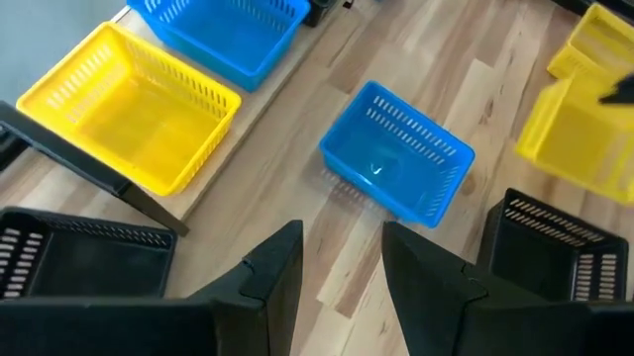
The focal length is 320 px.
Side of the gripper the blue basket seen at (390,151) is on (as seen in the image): right
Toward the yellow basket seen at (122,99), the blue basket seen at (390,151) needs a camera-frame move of 31.0 cm left, 5.1 cm up and 7.8 cm back.
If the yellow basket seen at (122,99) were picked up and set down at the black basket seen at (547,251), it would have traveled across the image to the right.
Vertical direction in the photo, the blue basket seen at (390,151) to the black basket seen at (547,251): down.
